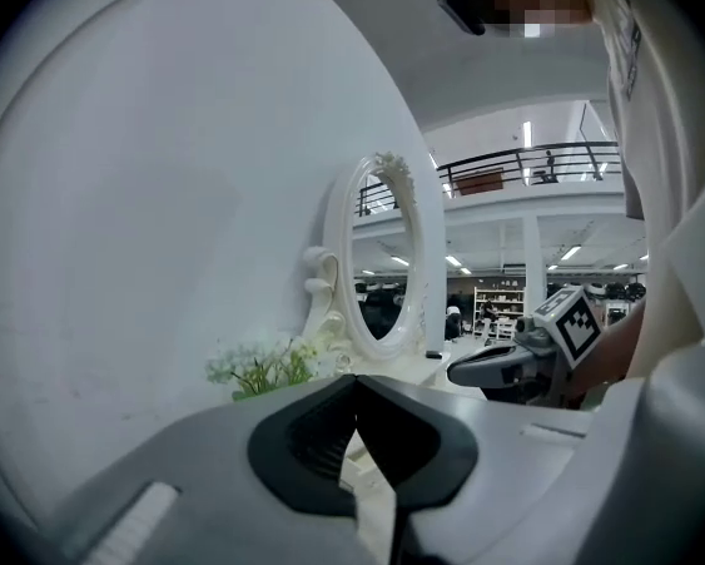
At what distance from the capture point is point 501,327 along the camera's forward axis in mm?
5157

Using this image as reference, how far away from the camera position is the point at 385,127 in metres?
0.73

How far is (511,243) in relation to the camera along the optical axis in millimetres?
3624

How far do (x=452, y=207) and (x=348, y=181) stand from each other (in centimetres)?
363.9

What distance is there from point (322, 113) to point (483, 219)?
11.921 feet

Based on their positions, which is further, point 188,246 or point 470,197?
point 470,197

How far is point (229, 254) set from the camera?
29.6 cm

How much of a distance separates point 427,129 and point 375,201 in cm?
519.9

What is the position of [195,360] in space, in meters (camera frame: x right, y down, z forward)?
(-0.257, 0.127, 0.244)

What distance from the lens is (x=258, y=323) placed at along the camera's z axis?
334 millimetres

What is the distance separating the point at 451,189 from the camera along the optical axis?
11.367 ft

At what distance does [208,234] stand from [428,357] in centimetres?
85.7

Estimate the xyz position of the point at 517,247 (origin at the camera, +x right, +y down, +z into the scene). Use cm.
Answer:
(406.4, -87.5, 371.1)

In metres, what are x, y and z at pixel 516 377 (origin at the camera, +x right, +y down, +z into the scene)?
(0.191, 0.111, 0.164)

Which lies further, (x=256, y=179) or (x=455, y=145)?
(x=455, y=145)

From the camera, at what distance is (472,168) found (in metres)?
3.31

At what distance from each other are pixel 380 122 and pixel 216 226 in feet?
2.73

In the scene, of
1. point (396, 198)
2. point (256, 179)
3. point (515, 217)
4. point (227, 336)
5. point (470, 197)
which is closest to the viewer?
point (227, 336)

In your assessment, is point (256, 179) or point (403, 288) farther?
point (403, 288)

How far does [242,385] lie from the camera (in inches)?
7.61

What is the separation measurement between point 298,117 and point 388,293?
635 millimetres

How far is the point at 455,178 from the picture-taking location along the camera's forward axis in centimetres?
347.6

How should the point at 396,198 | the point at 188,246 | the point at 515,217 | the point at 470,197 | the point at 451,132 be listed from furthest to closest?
the point at 451,132, the point at 470,197, the point at 515,217, the point at 396,198, the point at 188,246
